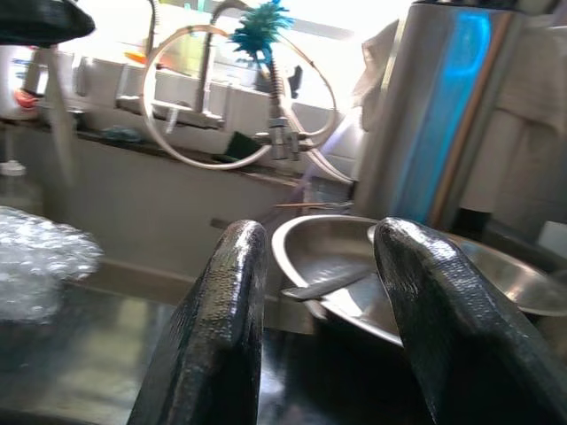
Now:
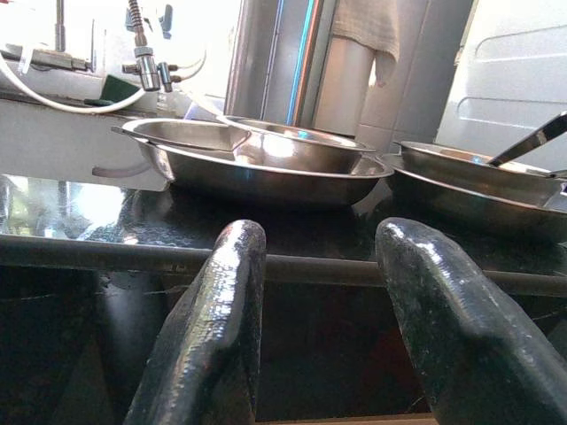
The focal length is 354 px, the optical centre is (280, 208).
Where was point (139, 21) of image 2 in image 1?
[277, 94]
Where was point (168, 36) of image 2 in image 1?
[295, 96]
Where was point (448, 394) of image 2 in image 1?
on the gripper
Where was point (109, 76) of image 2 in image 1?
[235, 132]
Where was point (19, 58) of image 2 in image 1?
[164, 119]
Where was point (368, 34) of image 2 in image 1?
[524, 103]
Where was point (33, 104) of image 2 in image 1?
[170, 159]
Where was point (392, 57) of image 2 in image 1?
[552, 129]
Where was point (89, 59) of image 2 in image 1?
[221, 119]
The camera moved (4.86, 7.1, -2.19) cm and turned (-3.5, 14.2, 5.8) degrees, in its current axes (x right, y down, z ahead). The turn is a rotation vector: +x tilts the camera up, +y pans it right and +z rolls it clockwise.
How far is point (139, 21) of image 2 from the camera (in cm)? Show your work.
Same point in image 1: (277, 94)
Lens distortion: small
With the camera's turn undone = (277, 94) rotated by (3.5, -14.2, -5.8) degrees = (173, 70)
Disparity in y = 70 - 21 = 49 px
Pixels from centre = 70 - 208 = -138 px
Depth = (focal length · move down - pixels from centre · move ahead) / disparity = (354 · 7.1 - (-138) · (-2.19)) / 49 = (2513.4 - 302.22) / 49 = 2211.18 / 49 = 45.1 cm
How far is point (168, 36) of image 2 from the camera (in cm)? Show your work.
Same point in image 1: (295, 96)
Lens distortion: small
With the camera's turn undone = (295, 96) rotated by (3.5, -14.2, -5.8) degrees = (192, 72)
Disparity in y = 72 - 36 = 36 px
Pixels from centre = 72 - 208 = -136 px
Depth = (focal length · move down - pixels from centre · move ahead) / disparity = (354 · 7.1 - (-136) · (-2.19)) / 36 = (2513.4 - 297.84) / 36 = 2215.56 / 36 = 61.5 cm
